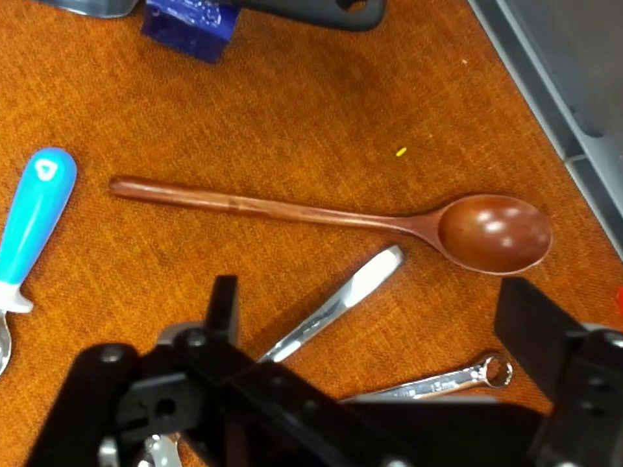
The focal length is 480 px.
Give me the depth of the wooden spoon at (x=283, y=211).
About 9.8 in
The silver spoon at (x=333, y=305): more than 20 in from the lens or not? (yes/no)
No
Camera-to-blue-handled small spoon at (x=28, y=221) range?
About 8.7 in
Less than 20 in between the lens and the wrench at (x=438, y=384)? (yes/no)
Yes
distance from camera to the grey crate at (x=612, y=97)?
About 9.6 in
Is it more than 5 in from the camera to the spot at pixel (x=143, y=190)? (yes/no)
Yes
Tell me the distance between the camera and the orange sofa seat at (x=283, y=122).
About 10.2 in
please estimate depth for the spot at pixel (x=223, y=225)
About 10.0 in
